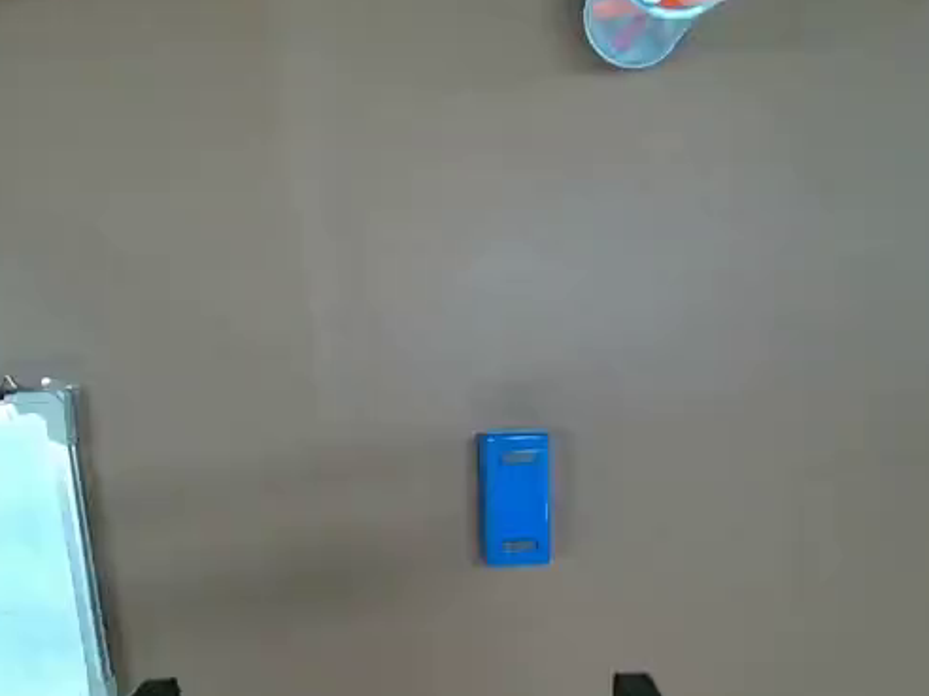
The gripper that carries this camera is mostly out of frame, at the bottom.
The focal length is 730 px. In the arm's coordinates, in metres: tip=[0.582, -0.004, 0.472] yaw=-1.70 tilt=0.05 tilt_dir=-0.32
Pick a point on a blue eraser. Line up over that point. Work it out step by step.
Blue eraser: pixel (514, 457)
Going straight down, the gripper lands at: (431, 452)
Offset right in the picture ≈ 0.067 m
Offset up in the picture ≈ -0.001 m
Picture right, in the arm's axes = (cos(yaw), sin(yaw)) = (cos(-1.70), sin(-1.70)) = (-0.129, -0.992)
Picture up, in the arm's axes = (-sin(yaw), cos(yaw)) = (0.992, -0.129)
Move = offset right × picture right + offset up × picture up = 0.067 × (-0.129, -0.992) + (-0.001) × (0.992, -0.129) = (-0.010, -0.066) m
Target = tip + move = (0.582, -0.004) + (-0.010, -0.066) = (0.572, -0.070) m
Distance to move = √((-0.010)² + (-0.066)²) = 0.067 m
Already lined up (within 0.02 m)? 0.067 ≥ 0.02, so no
